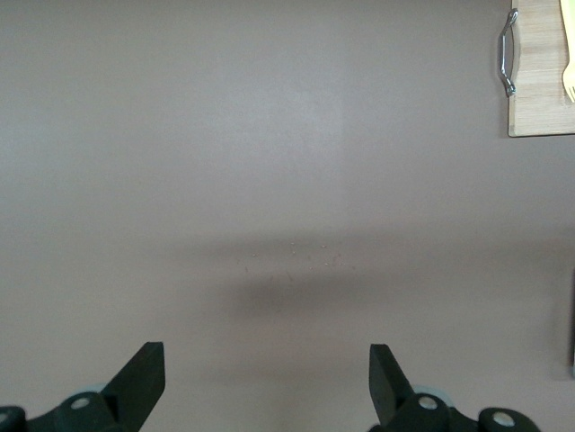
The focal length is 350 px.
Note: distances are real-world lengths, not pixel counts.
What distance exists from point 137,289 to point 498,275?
590 millimetres

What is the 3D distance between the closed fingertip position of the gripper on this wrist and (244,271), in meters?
0.405

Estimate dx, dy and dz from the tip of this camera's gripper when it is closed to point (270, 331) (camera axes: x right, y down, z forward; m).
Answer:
(-0.022, 0.123, 0.414)

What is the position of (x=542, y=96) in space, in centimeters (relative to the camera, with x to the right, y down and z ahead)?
(37.1, -18.1, 50.9)

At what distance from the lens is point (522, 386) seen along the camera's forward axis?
23.13 inches

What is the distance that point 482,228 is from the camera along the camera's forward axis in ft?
1.801

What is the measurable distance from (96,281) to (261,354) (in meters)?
0.299

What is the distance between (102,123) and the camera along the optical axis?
531mm

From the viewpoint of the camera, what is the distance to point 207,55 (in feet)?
1.689

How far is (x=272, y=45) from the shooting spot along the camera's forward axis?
1.680 feet

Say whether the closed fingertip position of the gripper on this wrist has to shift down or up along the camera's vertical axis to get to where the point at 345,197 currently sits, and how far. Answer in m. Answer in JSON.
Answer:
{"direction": "up", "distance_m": 0.097}

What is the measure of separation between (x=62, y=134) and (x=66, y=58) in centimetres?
11.3

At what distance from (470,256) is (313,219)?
0.261 meters

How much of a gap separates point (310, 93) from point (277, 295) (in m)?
0.321

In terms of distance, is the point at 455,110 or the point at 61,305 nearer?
the point at 455,110

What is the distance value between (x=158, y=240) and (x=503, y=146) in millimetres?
559

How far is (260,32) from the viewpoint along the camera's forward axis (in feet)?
1.672

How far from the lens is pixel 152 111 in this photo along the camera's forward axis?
1.731 feet

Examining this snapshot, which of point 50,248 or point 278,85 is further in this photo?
point 50,248

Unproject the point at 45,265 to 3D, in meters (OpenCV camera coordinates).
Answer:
(-0.402, 0.075, 0.566)

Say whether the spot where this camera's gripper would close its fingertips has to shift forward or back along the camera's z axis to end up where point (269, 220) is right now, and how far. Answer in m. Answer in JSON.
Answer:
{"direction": "forward", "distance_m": 0.387}

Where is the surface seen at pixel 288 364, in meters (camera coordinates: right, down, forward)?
(-0.002, 0.243, 0.587)

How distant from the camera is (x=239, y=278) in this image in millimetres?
565

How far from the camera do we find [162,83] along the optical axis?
52.1 centimetres
